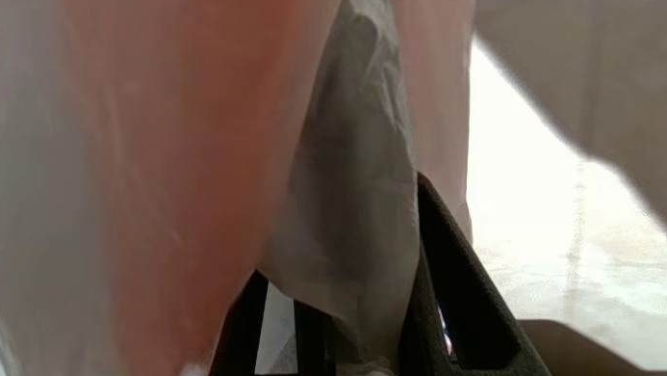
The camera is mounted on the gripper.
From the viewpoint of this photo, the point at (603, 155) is forty centimetres away.
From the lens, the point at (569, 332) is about fifty-one centimetres away.
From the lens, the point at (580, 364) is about fifty-four centimetres away.
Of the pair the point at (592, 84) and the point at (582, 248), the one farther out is the point at (582, 248).
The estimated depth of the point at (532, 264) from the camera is forty-six centimetres.
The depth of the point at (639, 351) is fifty-two centimetres.
